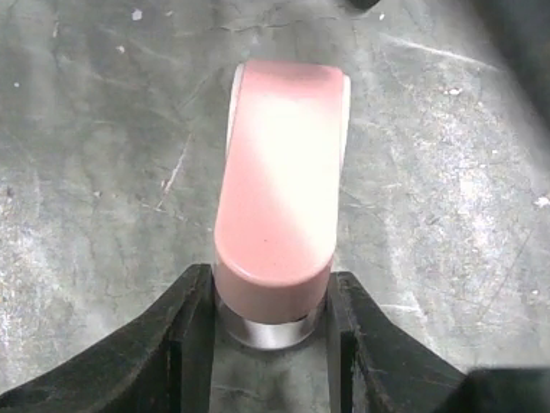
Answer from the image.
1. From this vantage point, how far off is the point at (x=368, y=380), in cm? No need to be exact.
~8 centimeters.
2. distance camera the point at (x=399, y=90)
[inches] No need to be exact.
~7 inches.
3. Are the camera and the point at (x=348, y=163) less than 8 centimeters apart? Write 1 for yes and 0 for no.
0
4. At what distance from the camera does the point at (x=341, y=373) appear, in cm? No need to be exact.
~11 centimeters.
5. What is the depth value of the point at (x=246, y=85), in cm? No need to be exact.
~13 centimeters.
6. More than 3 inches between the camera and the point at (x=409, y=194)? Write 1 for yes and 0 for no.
1
